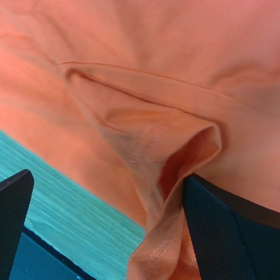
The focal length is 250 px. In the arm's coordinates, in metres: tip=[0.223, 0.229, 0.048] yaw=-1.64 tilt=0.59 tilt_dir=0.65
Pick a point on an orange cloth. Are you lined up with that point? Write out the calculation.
Orange cloth: at (156, 145)
Where the gripper would land: (122, 155)
Error right in the picture ≈ 0.024 m
Error up in the picture ≈ 0.016 m
Picture right, in the arm's axes = (cos(yaw), sin(yaw)) = (cos(-1.64), sin(-1.64)) = (-0.069, -0.998)
Picture up, in the arm's axes = (-sin(yaw), cos(yaw)) = (0.998, -0.069)
Move = error right · picture right + error up · picture up = 0.024 · (-0.069, -0.998) + 0.016 · (0.998, -0.069) = (0.014, -0.025) m
Target = tip + move = (0.223, 0.229) + (0.014, -0.025) = (0.237, 0.204) m
Distance to move = √(0.014² + (-0.025)²) = 0.029 m
Lined up (within 0.02 m)? 0.029 ≥ 0.02, so no
